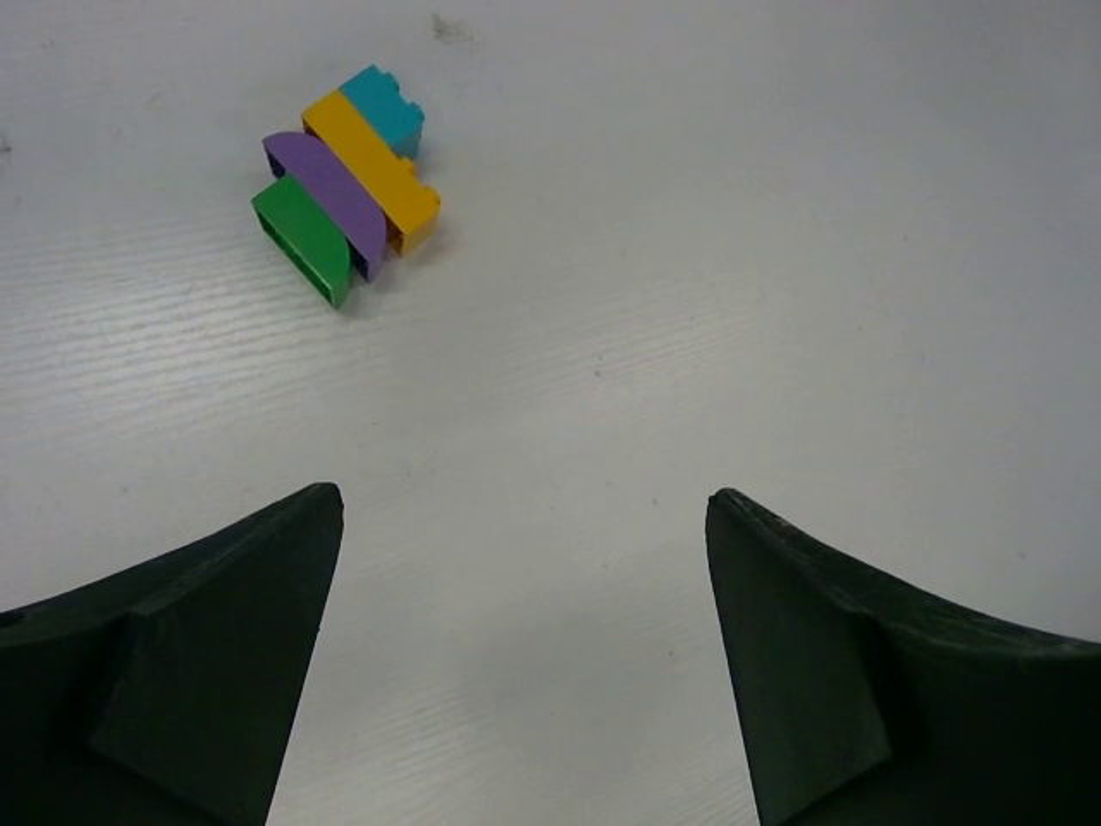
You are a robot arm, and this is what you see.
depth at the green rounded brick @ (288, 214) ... 0.26 meters
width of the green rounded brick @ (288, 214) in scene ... 0.02 meters
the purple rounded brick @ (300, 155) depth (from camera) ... 0.26 meters
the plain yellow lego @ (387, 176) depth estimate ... 0.27 meters
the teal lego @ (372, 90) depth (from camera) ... 0.27 meters
